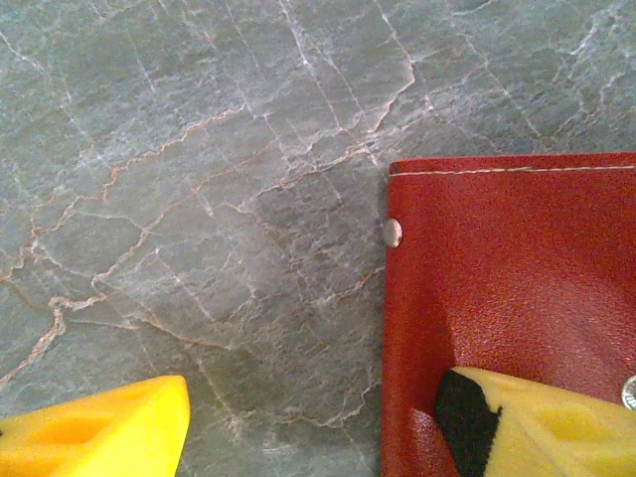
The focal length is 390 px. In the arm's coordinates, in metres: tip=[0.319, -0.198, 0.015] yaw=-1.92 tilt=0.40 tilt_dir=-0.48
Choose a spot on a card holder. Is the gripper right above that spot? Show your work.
Card holder: at (506, 268)
Going straight down, the gripper lands at: (317, 373)
Error right in the picture ≈ 0.042 m
Error up in the picture ≈ 0.027 m
Picture right, in the arm's axes = (cos(yaw), sin(yaw)) = (cos(-1.92), sin(-1.92)) = (-0.342, -0.940)
Picture up, in the arm's axes = (-sin(yaw), cos(yaw)) = (0.940, -0.342)
Move = error right * picture right + error up * picture up = 0.042 * (-0.342, -0.940) + 0.027 * (0.940, -0.342) = (0.011, -0.049) m
New position = tip + move = (0.319, -0.198) + (0.011, -0.049) = (0.330, -0.247) m
Length of the move = sqrt(0.011^2 + (-0.049)^2) = 0.050 m
Lined up (within 0.02 m)? 0.050 >= 0.02, so no
